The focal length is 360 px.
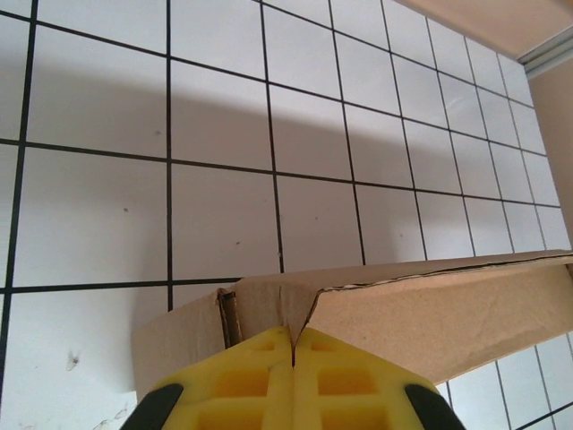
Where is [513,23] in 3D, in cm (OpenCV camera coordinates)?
(42.4, -35.8, 65.1)

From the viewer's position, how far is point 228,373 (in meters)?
0.07

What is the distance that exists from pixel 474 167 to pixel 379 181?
0.678 feet

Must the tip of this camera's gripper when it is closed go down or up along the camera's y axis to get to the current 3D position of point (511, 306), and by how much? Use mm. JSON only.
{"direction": "down", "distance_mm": 21}

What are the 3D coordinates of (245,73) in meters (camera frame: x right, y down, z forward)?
(-0.039, -0.145, 0.355)

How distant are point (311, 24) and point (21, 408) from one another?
0.45m

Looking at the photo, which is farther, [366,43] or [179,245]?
[366,43]

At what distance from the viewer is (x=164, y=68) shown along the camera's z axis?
1.020ft

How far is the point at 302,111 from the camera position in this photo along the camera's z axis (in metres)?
0.38

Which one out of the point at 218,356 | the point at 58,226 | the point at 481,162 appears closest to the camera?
the point at 218,356

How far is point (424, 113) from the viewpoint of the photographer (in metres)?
0.49

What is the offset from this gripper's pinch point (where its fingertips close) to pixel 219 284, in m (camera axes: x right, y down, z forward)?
(-0.055, 0.021, 0.196)

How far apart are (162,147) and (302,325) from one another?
0.808ft

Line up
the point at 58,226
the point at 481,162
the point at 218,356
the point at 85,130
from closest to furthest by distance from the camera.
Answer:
the point at 218,356 → the point at 58,226 → the point at 85,130 → the point at 481,162

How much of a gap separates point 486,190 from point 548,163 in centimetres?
24.2

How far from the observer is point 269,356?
75 millimetres

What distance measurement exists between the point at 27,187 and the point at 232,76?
20.1cm

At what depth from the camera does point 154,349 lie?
0.21 m

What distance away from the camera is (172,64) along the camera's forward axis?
316 mm

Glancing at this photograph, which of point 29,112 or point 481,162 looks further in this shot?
point 481,162

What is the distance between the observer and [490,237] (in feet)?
1.65

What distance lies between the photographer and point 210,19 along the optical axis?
348 millimetres

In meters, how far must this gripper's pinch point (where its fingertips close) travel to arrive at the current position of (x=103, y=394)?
0.20

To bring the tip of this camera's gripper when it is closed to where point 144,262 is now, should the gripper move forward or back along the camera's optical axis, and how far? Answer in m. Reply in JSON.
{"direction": "forward", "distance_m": 0.171}

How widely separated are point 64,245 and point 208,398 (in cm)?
22.8

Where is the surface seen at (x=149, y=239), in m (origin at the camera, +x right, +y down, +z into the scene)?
(-0.103, 0.017, 0.271)
